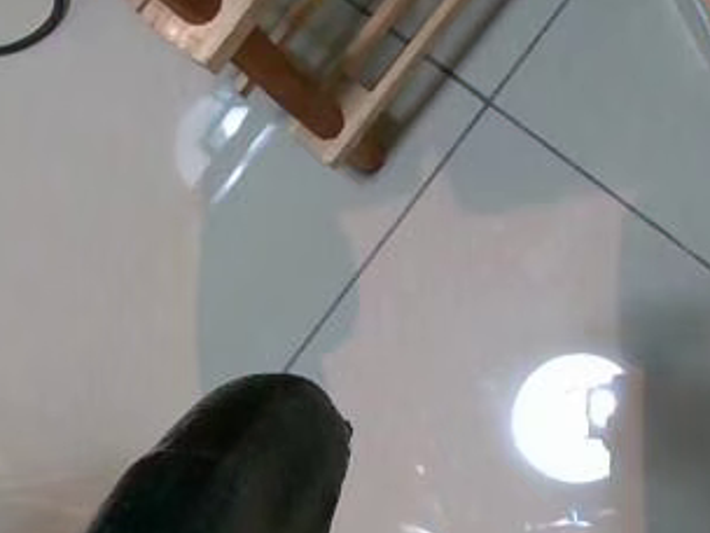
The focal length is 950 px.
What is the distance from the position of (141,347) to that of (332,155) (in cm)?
23.0

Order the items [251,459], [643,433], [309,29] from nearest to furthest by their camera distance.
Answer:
[251,459]
[643,433]
[309,29]

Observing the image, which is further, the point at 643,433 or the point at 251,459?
the point at 643,433

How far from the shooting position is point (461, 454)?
667mm

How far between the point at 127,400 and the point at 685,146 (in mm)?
457

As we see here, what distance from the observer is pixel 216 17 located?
0.450 metres

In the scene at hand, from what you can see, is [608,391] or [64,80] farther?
[64,80]

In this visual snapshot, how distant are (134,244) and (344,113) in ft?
0.730

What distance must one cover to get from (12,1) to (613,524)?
0.615m

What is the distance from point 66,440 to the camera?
2.462 feet

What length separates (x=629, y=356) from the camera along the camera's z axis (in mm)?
641

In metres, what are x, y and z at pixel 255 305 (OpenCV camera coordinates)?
(-0.072, 0.030, 0.722)

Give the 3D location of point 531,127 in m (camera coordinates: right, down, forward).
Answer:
(0.129, -0.101, 0.680)

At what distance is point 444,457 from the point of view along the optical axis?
0.670m

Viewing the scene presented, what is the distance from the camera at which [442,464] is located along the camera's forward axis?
67.0cm

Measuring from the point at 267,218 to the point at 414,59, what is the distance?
177 mm

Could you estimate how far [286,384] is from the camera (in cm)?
9.6

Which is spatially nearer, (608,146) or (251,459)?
(251,459)

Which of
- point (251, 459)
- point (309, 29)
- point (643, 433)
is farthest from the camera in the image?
point (309, 29)

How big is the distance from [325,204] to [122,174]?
162 mm

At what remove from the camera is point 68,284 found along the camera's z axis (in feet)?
2.508

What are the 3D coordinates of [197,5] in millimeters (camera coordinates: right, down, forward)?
(-67, -114, 437)

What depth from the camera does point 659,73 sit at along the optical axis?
657 millimetres
